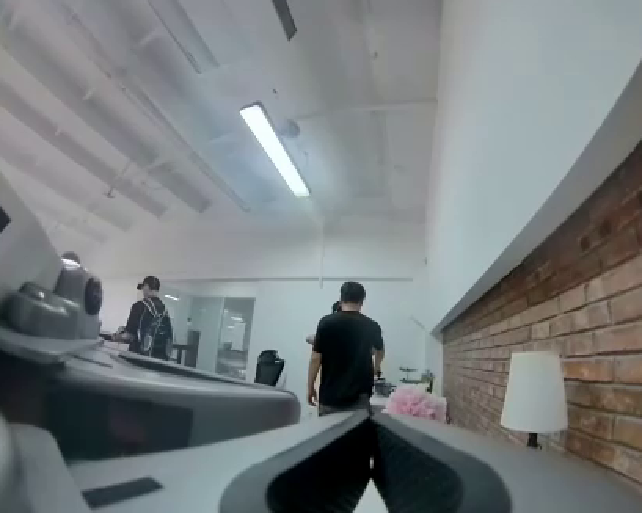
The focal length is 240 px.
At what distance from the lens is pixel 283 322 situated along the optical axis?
10.292 ft

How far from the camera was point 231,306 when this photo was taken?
364.6cm

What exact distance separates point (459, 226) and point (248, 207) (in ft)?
11.262

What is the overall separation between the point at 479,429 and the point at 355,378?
32.20 inches

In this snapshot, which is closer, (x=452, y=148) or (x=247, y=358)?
(x=452, y=148)

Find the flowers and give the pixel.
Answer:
(418,407)

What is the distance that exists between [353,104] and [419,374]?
8.115ft

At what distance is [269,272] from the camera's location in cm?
348.8

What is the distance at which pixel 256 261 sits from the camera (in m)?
3.629

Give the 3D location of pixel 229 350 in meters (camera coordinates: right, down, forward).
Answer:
(-1.419, 1.360, 3.409)

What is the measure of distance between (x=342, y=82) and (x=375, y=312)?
2410 mm

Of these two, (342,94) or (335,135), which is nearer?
(342,94)

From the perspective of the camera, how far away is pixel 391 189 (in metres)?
2.907

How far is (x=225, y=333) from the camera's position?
139.23 inches

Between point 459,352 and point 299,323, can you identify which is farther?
point 299,323

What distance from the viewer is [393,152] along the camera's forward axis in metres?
2.408

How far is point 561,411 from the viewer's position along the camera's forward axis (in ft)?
0.830

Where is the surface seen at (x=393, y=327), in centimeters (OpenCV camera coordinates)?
(84.4, 83.7, 263.7)
